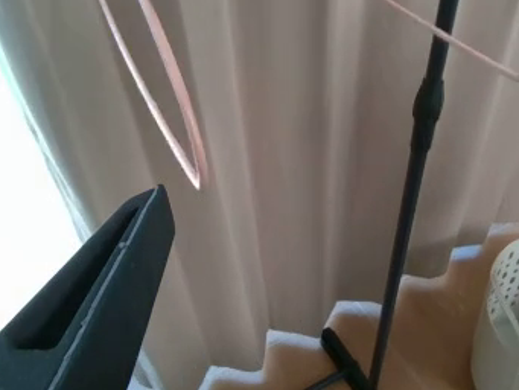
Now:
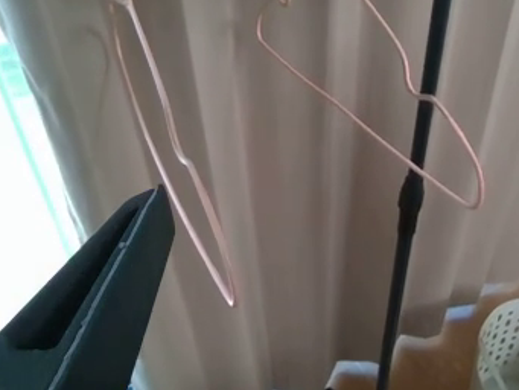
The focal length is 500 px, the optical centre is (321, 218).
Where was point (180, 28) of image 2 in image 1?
out of view
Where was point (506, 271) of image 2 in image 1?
[515, 210]
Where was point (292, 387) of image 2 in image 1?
[290, 327]
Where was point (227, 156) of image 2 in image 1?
[212, 60]
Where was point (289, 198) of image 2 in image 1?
[286, 116]
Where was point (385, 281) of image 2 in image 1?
[390, 215]
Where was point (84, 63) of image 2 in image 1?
out of view
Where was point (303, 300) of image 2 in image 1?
[301, 234]
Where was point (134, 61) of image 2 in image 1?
out of view
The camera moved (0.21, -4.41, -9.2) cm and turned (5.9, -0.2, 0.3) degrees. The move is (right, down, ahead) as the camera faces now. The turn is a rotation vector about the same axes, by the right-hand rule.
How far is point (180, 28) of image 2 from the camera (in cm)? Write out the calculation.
In image 1: out of view, so can't triangulate
Depth by eye ~ 61.1 cm
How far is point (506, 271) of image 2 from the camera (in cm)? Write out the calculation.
In image 1: (515, 210)
Lens distortion: small
Without the rotation = (515, 210) rotated by (-5.9, 0.2, -0.3) degrees = (518, 261)
Parallax in x = 518 - 506 = 12 px
Pixels from centre = 518 - 321 = 197 px
Depth = (focal length * move right - pixels from centre * move ahead) / parallax = (500 * 0.21 - 197 * (-9.2)) / 12 = (105 - (-1812.4)) / 12 = 1917.4 / 12 = 159.8 cm
